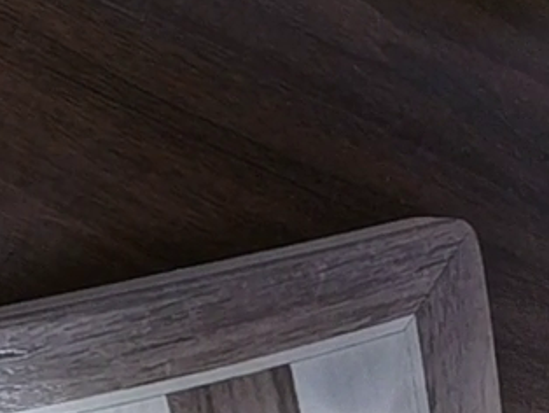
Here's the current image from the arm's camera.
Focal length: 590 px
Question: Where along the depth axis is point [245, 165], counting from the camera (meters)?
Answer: About 0.158 meters

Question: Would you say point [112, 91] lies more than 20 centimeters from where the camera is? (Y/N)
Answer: N

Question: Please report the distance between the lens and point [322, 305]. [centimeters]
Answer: About 13.6 centimeters

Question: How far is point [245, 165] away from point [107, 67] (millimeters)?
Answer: About 45 millimeters

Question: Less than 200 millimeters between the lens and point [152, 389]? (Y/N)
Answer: Y

